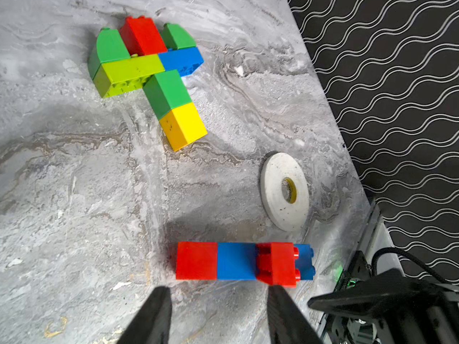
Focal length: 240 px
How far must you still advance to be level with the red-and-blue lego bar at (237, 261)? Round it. 4 inches or so.
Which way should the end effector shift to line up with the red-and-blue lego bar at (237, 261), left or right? Looks like right.
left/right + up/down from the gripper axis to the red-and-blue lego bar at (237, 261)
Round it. You'd move 1 inch to the right and 4 inches down.
